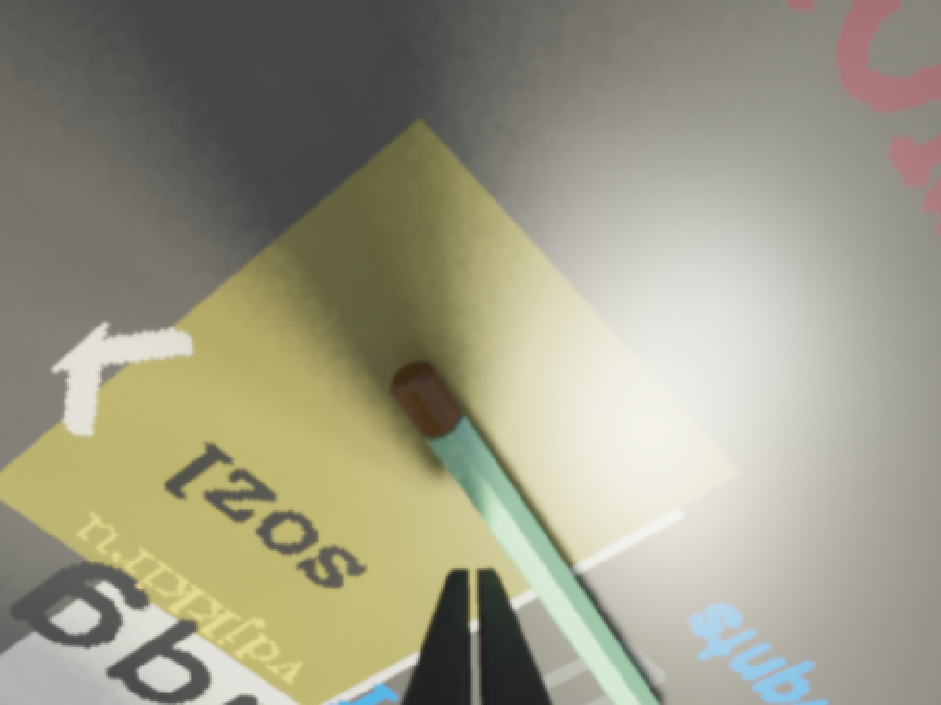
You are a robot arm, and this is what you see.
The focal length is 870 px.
[request] Does reaching the point at 589,571 mean moving the hand left or right?
[reply] Right
[request] How do I reposition the tool tip sideways and up or down so it's aimed at the pencil? Round it. Say it as you would aloud.
[reply] One centimetre to the right; zero centimetres up
